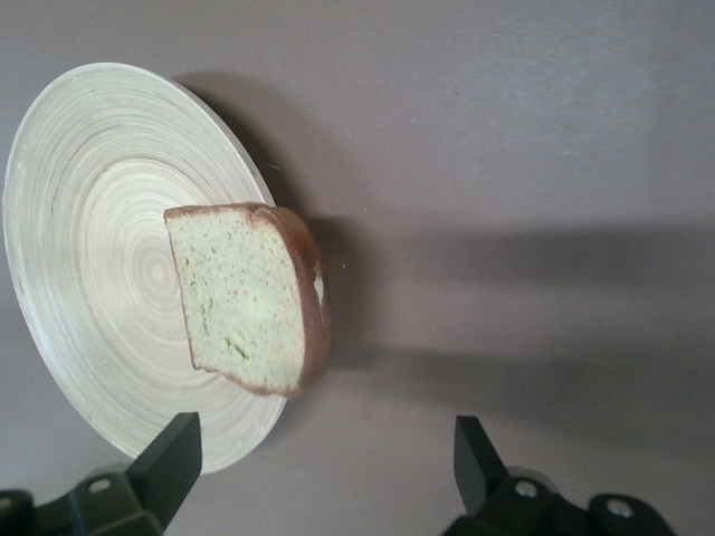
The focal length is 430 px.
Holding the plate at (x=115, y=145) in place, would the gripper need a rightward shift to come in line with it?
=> no
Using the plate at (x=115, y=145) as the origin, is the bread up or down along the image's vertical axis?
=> down
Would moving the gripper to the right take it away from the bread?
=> yes
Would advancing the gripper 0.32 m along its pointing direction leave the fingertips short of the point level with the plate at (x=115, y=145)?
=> no
